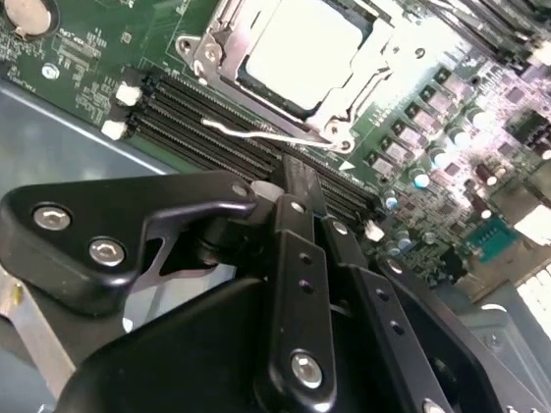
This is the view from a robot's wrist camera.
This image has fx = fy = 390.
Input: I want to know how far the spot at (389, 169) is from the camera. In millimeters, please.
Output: Somewhere near 208 mm.
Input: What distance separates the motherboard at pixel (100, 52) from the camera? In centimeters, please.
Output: 18.3 cm, roughly.
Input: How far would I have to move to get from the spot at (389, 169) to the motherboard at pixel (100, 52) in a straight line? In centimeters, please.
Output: Just about 15.6 cm.
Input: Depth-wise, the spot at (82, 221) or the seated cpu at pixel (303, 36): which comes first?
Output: The spot at (82, 221) sits closer.
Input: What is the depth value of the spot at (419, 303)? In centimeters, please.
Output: Close to 10.4 cm.
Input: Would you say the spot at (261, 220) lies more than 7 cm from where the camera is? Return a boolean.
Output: True
